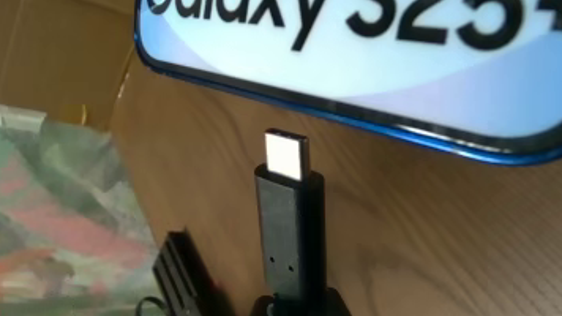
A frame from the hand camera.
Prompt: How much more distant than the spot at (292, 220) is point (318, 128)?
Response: 359 millimetres.

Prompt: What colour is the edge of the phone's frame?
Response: The edge of the phone's frame is blue.

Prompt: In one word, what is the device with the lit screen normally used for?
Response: Communication

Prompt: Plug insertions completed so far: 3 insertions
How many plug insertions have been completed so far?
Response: 3 insertions

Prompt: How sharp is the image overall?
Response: Somewhat soft and blurry

